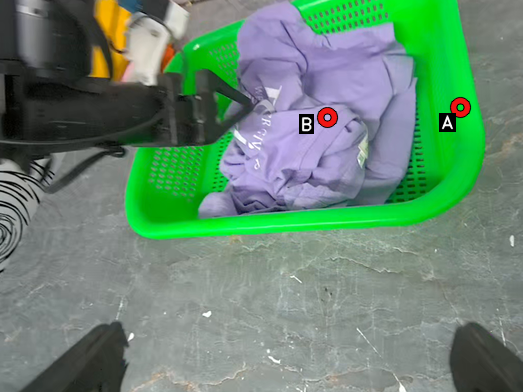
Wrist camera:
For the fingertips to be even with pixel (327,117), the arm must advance 0.284 metres.
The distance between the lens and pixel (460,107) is 0.268 metres.
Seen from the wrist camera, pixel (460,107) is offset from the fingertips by 0.133 metres to the right.
